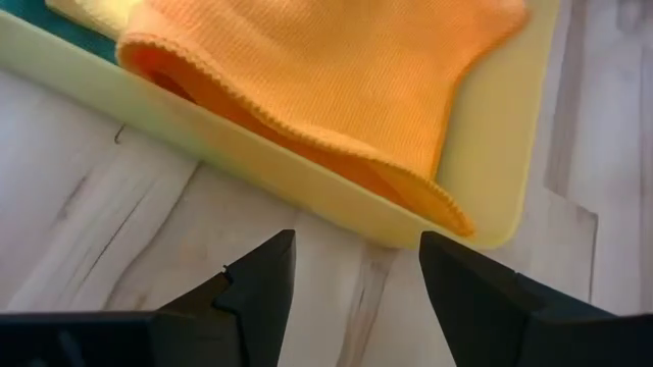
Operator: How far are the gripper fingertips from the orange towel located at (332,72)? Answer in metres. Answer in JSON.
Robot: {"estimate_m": 0.097}
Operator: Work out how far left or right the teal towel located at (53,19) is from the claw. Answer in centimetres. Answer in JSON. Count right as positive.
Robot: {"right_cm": -14.6}
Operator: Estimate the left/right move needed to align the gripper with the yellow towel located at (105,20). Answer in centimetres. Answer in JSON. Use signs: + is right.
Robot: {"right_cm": -11.4}
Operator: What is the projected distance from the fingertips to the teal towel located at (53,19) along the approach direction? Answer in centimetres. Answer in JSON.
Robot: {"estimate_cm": 8.2}
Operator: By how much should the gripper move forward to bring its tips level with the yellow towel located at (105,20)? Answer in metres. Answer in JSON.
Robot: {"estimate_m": 0.072}
